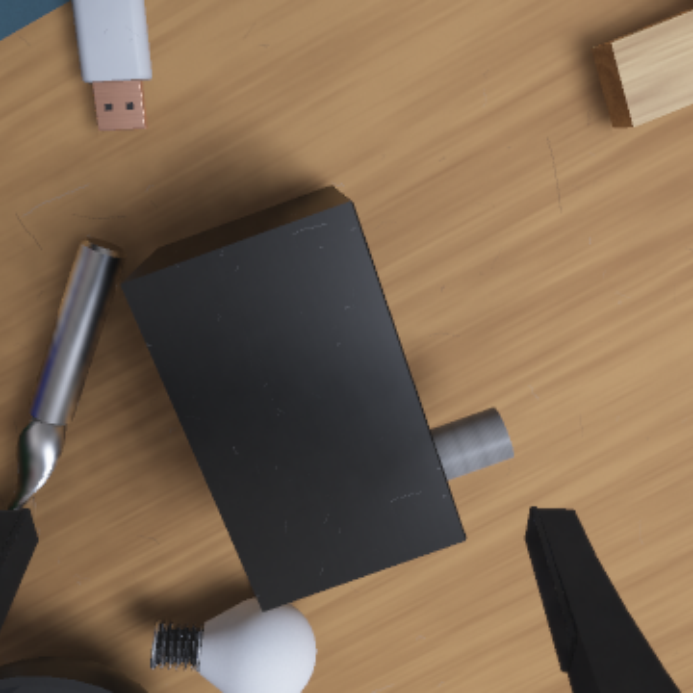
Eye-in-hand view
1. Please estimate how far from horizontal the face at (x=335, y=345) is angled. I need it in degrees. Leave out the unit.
0
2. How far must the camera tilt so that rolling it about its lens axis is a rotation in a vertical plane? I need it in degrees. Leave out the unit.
74
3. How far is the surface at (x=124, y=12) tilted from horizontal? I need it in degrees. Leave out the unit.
3
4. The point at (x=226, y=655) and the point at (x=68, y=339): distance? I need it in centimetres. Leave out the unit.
9.8
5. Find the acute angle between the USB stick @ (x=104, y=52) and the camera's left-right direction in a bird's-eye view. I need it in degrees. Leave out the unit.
87
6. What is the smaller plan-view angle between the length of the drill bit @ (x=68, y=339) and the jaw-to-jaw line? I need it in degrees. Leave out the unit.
68
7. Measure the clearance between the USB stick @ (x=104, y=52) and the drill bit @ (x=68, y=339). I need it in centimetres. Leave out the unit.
2.8
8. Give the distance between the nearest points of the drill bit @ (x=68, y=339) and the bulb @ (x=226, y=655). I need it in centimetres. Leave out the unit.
4.2
